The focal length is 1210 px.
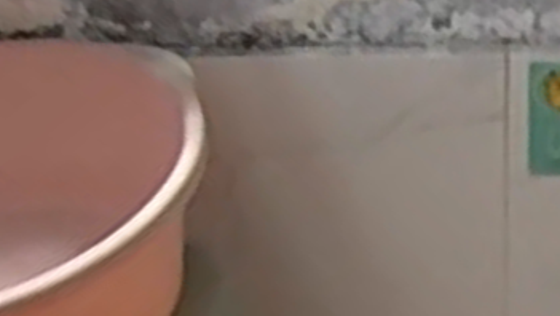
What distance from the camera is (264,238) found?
43.94 inches

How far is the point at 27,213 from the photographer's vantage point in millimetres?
1012

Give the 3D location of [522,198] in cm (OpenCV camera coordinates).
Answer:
(21.0, 3.5, 104.2)

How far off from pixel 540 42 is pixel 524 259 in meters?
0.231

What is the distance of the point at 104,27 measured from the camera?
0.997 meters

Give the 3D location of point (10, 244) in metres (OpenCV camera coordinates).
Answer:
(-0.224, 0.073, 1.004)

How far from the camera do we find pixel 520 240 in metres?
1.072

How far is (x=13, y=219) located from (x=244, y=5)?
263 mm

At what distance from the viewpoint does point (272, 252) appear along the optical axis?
1134 millimetres

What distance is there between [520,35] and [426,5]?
0.252ft

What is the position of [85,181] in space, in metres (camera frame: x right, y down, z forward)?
(-0.163, 0.020, 1.014)

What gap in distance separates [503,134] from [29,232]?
0.401 metres

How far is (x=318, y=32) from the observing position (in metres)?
0.968

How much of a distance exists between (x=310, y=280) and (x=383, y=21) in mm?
317

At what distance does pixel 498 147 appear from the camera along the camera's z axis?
3.296ft

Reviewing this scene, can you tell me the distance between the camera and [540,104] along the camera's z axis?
3.151 ft

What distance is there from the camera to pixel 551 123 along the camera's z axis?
0.972 meters

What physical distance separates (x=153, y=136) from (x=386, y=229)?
26.0 centimetres
